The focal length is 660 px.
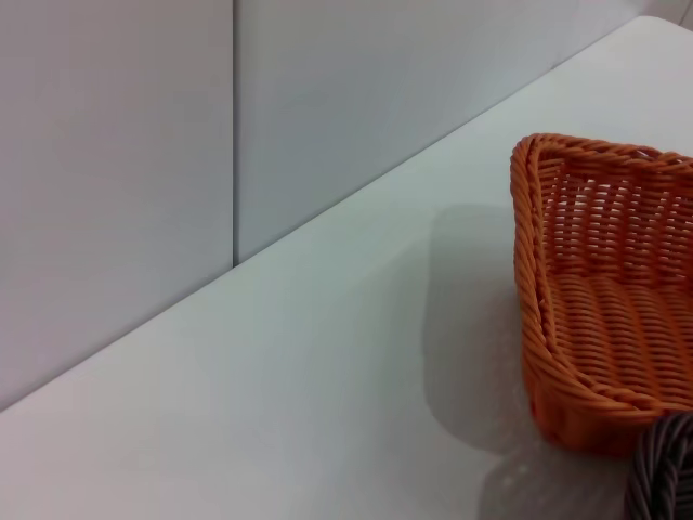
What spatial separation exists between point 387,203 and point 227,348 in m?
0.18

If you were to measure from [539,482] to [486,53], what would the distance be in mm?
363

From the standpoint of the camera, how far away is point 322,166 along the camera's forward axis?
46.4 centimetres

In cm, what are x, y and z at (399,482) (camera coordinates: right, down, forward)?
(3.1, 11.5, 34.8)

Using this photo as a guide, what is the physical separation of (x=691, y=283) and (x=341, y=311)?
0.817 feet

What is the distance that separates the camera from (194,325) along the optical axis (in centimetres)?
40.6

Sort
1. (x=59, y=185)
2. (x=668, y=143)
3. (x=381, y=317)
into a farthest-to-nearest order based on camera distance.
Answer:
(x=668, y=143), (x=381, y=317), (x=59, y=185)

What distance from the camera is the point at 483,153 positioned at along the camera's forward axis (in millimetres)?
568

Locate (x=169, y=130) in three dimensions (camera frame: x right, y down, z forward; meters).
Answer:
(-0.085, -0.066, 0.332)

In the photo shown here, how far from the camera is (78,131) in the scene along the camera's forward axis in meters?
0.29

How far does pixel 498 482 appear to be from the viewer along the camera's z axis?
354 mm

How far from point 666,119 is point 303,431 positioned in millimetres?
493

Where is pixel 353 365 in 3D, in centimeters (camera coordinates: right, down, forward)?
(0.9, 6.2, 39.8)

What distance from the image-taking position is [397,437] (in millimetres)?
366

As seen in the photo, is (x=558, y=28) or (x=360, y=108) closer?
(x=360, y=108)

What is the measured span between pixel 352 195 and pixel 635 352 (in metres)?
0.23

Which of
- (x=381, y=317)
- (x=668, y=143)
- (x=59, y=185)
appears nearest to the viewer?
(x=59, y=185)

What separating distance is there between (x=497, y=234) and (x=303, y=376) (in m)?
0.20

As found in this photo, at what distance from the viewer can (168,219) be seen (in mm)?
372

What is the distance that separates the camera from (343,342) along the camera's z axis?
0.41m

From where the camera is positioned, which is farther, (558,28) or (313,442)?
(558,28)

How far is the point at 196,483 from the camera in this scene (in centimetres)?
33.8

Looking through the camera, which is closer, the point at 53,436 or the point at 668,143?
the point at 53,436
